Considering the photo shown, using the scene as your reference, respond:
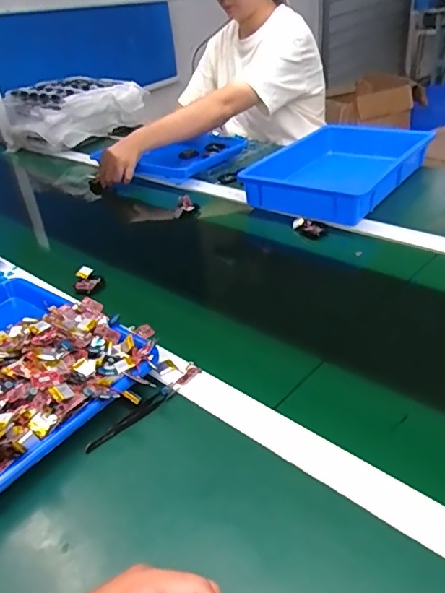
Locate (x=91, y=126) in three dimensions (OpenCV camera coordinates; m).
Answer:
(-0.350, -0.454, 1.317)

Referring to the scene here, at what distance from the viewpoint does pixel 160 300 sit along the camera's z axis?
922 mm

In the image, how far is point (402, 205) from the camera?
2.918ft

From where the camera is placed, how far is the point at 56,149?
4.222 feet

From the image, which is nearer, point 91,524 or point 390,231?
point 91,524

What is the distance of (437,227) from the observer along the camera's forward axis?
779 millimetres

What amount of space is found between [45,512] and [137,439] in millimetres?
103

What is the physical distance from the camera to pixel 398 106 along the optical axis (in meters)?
2.393

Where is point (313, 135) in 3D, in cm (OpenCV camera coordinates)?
(19.3, -34.2, 105.4)

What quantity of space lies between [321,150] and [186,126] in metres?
0.293

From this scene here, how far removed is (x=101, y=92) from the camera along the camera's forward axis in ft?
4.308

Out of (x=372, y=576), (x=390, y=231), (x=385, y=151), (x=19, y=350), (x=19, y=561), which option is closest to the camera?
(x=372, y=576)

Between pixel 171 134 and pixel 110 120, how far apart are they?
36.5cm

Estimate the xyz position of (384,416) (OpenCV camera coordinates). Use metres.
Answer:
(0.160, 0.118, 0.476)

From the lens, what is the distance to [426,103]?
2379 mm

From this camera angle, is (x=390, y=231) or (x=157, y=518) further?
(x=390, y=231)

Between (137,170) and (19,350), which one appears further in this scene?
(137,170)

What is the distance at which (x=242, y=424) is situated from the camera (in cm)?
48.0

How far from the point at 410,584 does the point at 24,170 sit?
143.3 centimetres

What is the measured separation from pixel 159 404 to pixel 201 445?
0.262 ft

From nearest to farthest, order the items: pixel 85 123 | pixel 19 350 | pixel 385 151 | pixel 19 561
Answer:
pixel 19 561
pixel 19 350
pixel 385 151
pixel 85 123

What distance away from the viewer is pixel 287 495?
1.322ft

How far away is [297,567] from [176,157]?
0.931 m
